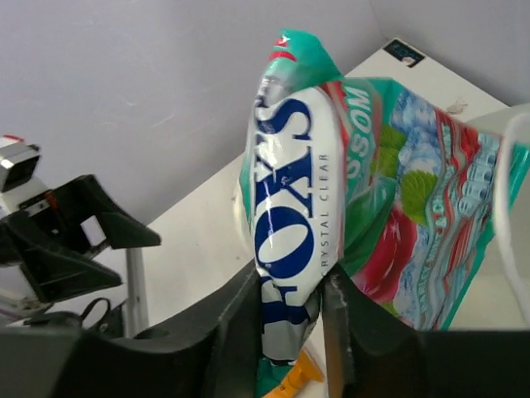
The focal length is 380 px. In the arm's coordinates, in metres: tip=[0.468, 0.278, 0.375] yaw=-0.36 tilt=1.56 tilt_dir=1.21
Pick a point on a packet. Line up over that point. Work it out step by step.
Packet: pixel (331, 189)
Spot straight below the gripper: (295, 265)
Offset right in the picture ≈ 0.029 m
Offset up in the picture ≈ 0.003 m
Picture right, in the arm's axes = (cos(yaw), sin(yaw)) = (cos(-0.36), sin(-0.36)) = (0.936, -0.352)
Picture up, in the arm's axes = (-sin(yaw), cos(yaw)) = (0.352, 0.936)
Move = offset right · picture right + offset up · picture up = 0.029 · (0.936, -0.352) + 0.003 · (0.352, 0.936) = (0.028, -0.007) m
Target = tip + move = (0.468, 0.278) + (0.028, -0.007) = (0.496, 0.271) m
Distance to move = √(0.028² + (-0.007)²) = 0.029 m
Lined up already (within 0.02 m)? 0.029 ≥ 0.02, so no
